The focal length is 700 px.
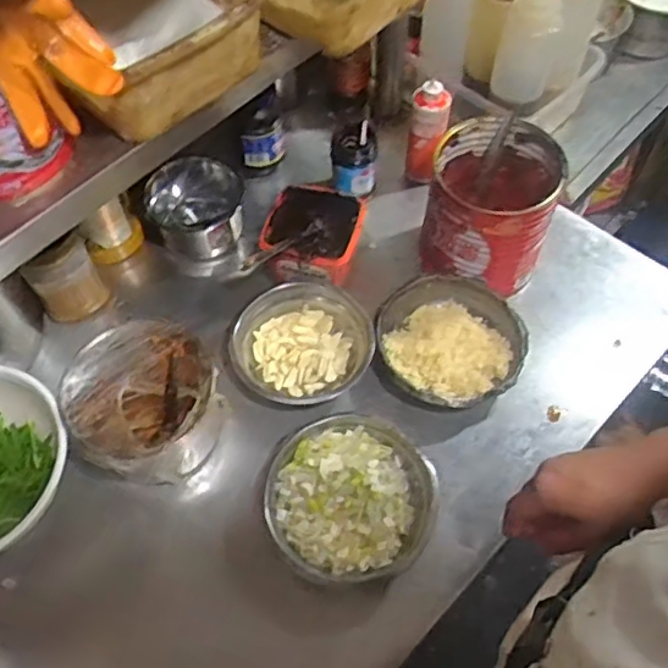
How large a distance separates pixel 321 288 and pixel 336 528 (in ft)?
0.97

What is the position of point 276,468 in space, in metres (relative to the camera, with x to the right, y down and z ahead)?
(-0.062, 0.144, 0.751)

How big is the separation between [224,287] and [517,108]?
477 mm

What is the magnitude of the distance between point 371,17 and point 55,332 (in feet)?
1.80

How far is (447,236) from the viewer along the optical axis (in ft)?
2.71

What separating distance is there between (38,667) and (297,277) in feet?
1.68

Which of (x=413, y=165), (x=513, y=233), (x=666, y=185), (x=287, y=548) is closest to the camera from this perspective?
(x=287, y=548)

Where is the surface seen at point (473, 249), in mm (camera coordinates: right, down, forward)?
(165, -100, 831)

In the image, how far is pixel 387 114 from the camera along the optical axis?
1107 mm

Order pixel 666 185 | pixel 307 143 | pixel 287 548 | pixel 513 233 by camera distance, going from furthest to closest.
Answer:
pixel 666 185, pixel 307 143, pixel 513 233, pixel 287 548

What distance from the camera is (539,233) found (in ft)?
2.72

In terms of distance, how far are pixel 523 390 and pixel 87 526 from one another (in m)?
0.52

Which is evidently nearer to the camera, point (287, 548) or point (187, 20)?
point (287, 548)

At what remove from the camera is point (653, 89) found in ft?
3.65

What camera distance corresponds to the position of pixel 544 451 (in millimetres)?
817

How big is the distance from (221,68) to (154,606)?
1.837ft

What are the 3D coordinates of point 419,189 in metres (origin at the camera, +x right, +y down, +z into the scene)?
(0.119, -0.201, 0.975)

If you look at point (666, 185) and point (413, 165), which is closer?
point (413, 165)

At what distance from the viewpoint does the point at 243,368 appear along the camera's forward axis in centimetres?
82.7

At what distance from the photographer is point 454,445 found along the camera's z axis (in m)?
0.80

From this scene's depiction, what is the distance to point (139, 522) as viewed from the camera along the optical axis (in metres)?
0.76

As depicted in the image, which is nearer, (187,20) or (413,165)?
(187,20)

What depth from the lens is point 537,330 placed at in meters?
0.89
